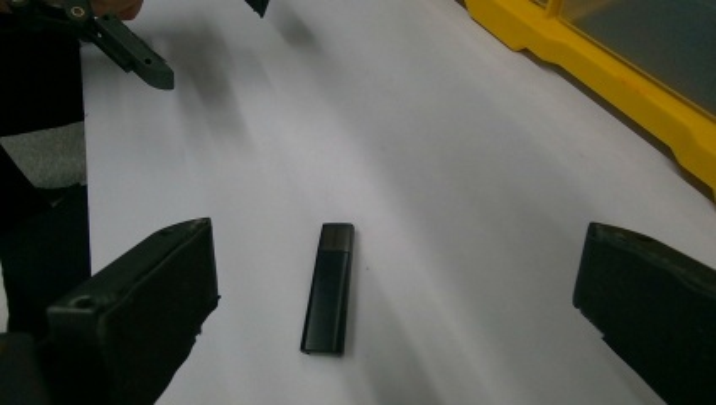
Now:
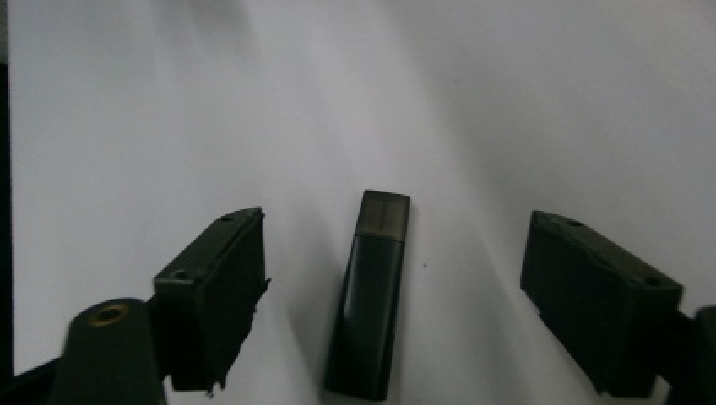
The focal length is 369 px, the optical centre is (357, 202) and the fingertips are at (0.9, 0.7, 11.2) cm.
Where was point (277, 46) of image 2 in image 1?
[262, 135]
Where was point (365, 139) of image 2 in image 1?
[323, 192]
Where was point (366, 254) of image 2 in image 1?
[325, 263]
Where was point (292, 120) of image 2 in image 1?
[274, 185]
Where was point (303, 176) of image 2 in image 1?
[282, 221]
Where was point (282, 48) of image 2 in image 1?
[266, 136]
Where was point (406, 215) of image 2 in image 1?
[350, 235]
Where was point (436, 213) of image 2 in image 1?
[373, 233]
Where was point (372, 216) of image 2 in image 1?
[328, 239]
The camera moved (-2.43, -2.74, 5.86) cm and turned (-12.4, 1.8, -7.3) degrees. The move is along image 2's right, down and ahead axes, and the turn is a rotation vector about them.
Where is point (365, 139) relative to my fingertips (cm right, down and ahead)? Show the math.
Match in image 1: (323, 192)
Lens distortion: small
Corrected for the turn = (323, 192) rotated by (12.4, -1.8, 7.3) degrees = (317, 105)
Disparity in x = 317 - 365 = -48 px
Pixels from centre = 317 - 357 = -40 px
Depth = (focal length * move right - pixels from centre * move ahead) / disparity = (369 * (-2.43) - (-40) * 5.86) / (-48) = (-896.67 - (-234.4)) / (-48) = -662.27 / (-48) = 13.8 cm
Right of the camera = (x - centre x) * depth / focal length = (365 - 357) * 13.8 / 369 = 0.3 cm
Down from the camera = (y - centre y) * depth / focal length = (139 - 202) * 13.8 / 369 = -2.4 cm
Offset = (right, down, depth) - fingertips = (0.3, -2.4, 13.8) - (0.9, 0.7, 11.2) = (-0.6, -3.1, 2.6) cm
Between the fingers? no
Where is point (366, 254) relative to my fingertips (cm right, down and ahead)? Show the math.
Match in image 1: (325, 263)
Lens distortion: small
Corrected for the turn = (325, 263) rotated by (12.4, -1.8, 7.3) degrees = (311, 178)
Disparity in y = 178 - 254 = -76 px
Pixels from centre = 178 - 202 = -24 px
Depth = (focal length * move down - pixels from centre * move ahead) / disparity = (369 * (-2.74) - (-24) * 5.86) / (-76) = (-1011.06 - (-140.64)) / (-76) = -870.42 / (-76) = 11.5 cm
Right of the camera = (x - centre x) * depth / focal length = (366 - 357) * 11.5 / 369 = 0.3 cm
Down from the camera = (y - centre y) * depth / focal length = (254 - 202) * 11.5 / 369 = 1.6 cm
Offset = (right, down, depth) - fingertips = (0.3, 1.6, 11.5) - (0.9, 0.7, 11.2) = (-0.6, 0.9, 0.3) cm
Between the fingers? yes
